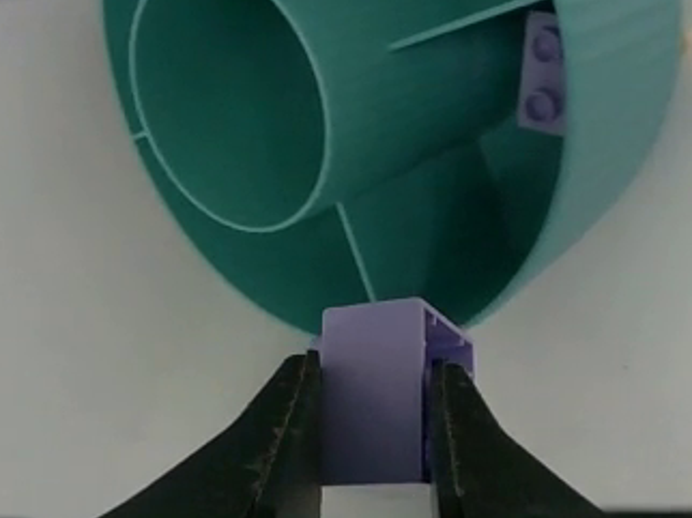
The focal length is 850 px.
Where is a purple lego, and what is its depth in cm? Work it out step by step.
Position in the image: (381, 347)
Endpoints: (394, 302), (399, 482)
Size in the image = √((399 - 394)² + (482 - 302)²) = 180 px
Real size ≈ 3.0 cm
Distance = focal length × real size / size in the image = 850 × 3.0 / 180 = 14.2 cm
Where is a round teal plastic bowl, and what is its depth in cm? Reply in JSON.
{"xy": [381, 37], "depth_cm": 18.6}
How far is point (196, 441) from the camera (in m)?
0.412
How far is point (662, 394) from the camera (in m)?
0.292
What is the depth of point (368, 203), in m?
0.221
